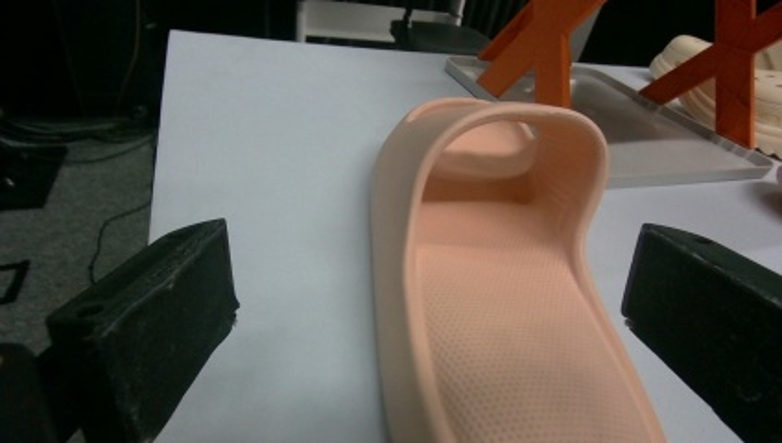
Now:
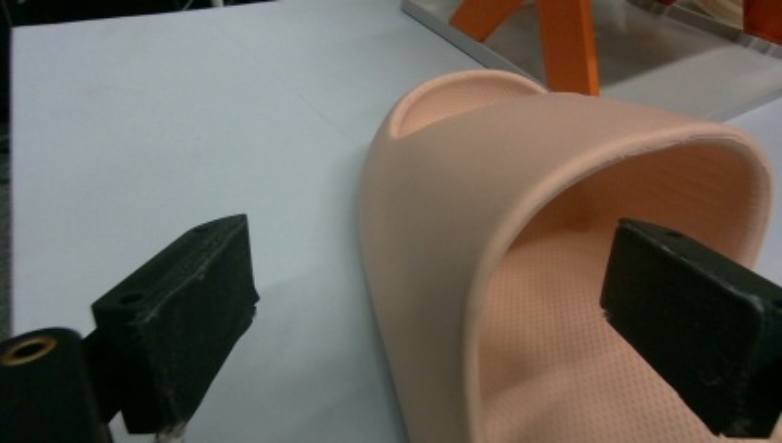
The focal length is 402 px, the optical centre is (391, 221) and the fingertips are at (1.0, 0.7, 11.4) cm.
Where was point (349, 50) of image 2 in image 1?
[399, 87]
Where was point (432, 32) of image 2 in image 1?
[463, 87]
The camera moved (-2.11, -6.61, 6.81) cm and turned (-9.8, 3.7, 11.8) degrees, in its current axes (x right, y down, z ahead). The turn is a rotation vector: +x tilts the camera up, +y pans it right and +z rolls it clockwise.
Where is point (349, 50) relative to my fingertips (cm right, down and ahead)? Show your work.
Match in image 1: (399, 87)
Lens distortion: small
With the camera's turn undone = (399, 87) rotated by (9.8, -3.7, -11.8) degrees = (336, 9)
Disparity in y = 9 - 50 = -41 px
Pixels from centre = 9 - 221 = -212 px
Depth = (focal length × move down - pixels from centre × move ahead) / disparity = (402 × (-6.61) - (-212) × 6.81) / (-41) = (-2657.22 - (-1443.72)) / (-41) = -1213.5 / (-41) = 29.6 cm
Right of the camera = (x - centre x) × depth / focal length = (349 - 391) × 29.6 / 402 = -3.1 cm
Down from the camera = (y - centre y) × depth / focal length = (50 - 221) × 29.6 / 402 = -12.6 cm
Offset = (right, down, depth) - fingertips = (-3.1, -12.6, 29.6) - (1.0, 0.7, 11.4) = (-4.1, -13.3, 18.2) cm
Between the fingers? no
